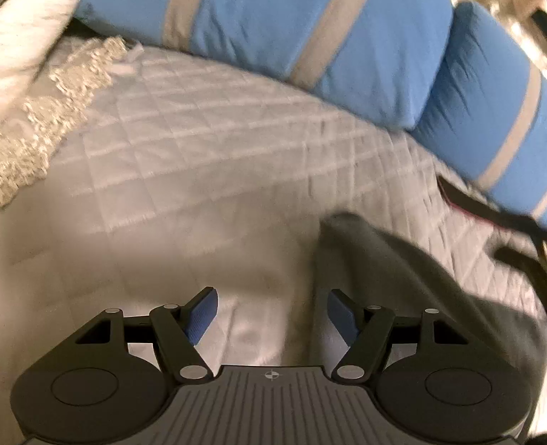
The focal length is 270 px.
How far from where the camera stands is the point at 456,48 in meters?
0.29

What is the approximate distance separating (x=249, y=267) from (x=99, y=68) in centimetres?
32.0

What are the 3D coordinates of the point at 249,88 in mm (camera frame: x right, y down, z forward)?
(-33, -187, 336)

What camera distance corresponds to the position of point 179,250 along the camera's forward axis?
18.4cm

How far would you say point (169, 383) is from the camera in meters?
0.05

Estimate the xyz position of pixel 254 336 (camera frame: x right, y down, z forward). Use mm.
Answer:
(-13, 76, 166)

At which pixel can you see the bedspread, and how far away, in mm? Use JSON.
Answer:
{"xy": [202, 170], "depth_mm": 235}

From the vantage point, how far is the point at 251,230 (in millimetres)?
213

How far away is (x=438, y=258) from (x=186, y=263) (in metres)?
0.28

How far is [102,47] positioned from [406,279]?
0.45 metres

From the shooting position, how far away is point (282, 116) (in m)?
0.32

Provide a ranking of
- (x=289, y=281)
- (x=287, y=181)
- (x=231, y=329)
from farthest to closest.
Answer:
(x=287, y=181) → (x=289, y=281) → (x=231, y=329)

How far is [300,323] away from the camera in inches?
7.12

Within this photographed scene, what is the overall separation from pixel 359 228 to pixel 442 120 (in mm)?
335

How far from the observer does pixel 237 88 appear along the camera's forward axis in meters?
0.33

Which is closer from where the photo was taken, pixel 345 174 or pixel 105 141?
pixel 105 141

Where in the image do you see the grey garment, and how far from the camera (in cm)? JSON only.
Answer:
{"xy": [398, 277], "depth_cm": 15.3}

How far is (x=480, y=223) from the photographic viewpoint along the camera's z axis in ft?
1.22

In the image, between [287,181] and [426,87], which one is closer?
[287,181]
